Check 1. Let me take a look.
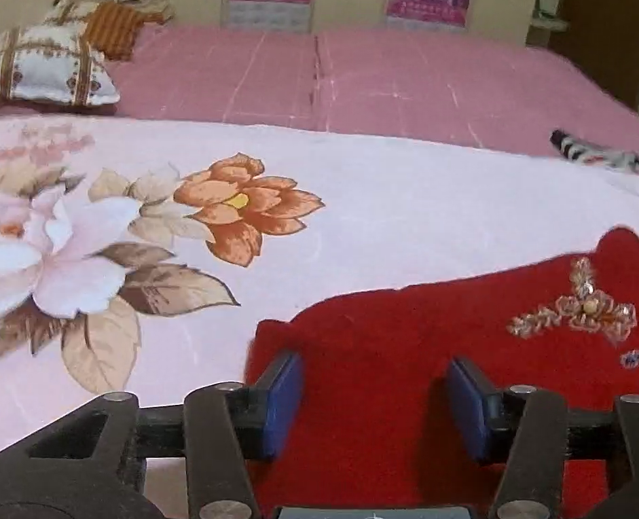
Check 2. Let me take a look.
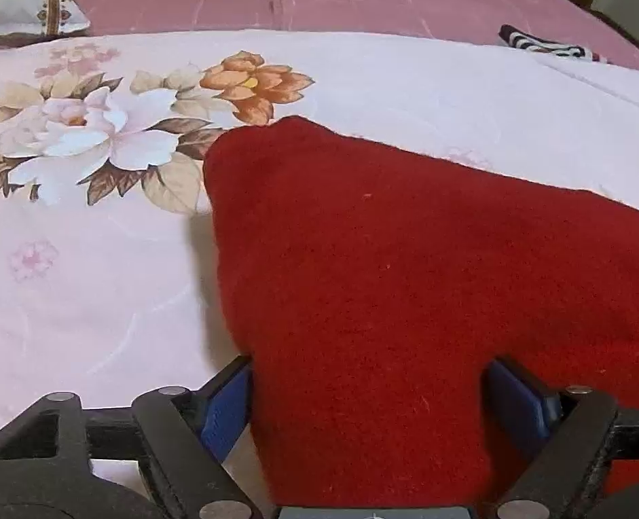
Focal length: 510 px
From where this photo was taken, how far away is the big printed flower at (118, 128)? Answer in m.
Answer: 0.292 m
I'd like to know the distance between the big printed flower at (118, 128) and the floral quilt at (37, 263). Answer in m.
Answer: 0.111 m
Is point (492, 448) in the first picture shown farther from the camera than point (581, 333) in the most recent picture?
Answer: No
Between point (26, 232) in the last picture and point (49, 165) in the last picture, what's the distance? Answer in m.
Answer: 0.054 m
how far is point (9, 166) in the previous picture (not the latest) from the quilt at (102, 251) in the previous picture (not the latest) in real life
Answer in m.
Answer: 0.105 m
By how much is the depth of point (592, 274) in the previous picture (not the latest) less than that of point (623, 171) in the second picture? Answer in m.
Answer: 0.092 m
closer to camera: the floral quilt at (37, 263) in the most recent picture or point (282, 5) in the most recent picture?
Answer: The floral quilt at (37, 263) in the most recent picture
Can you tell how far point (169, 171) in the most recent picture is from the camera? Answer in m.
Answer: 0.269 m
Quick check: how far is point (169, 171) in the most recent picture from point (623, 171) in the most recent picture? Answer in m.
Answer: 0.285 m
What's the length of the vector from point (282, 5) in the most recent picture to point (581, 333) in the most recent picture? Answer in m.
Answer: 1.129 m
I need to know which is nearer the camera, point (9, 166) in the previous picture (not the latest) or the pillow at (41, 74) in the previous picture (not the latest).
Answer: Point (9, 166) in the previous picture (not the latest)
